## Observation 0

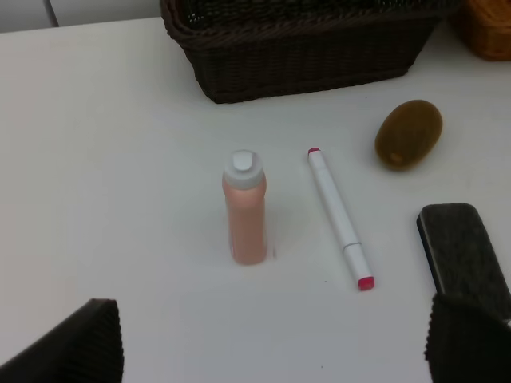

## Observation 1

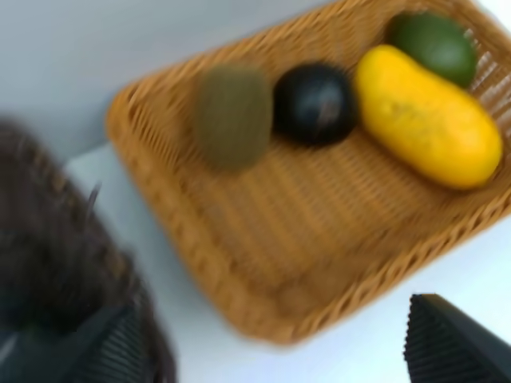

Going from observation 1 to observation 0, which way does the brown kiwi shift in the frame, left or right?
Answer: right
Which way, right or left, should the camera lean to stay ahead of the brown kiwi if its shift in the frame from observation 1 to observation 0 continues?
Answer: right
